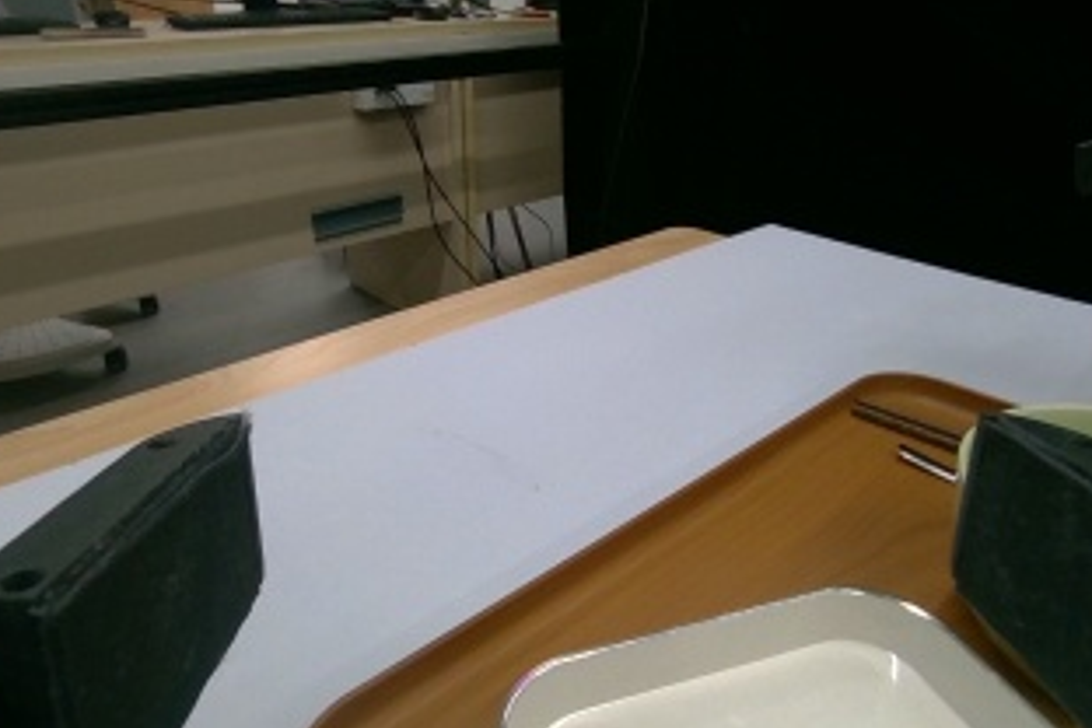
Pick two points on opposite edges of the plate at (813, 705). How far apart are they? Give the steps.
Physical size ≈ 16.1 cm
Edges: (509, 703), (1023, 703)
Size in the image = 1023 − 509 = 514 px
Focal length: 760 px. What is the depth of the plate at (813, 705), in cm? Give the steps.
Distance from the camera = focal length × physical size ÷ size in the image = 760 × 16.1 ÷ 514 = 23.8 cm
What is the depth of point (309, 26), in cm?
139.8
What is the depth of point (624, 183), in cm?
148.1
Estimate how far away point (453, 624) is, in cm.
27.4
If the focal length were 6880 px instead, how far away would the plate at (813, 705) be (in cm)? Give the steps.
Distance from the camera = focal length × physical size ÷ size in the image = 6880 × 16.1 ÷ 514 = 215.5 cm
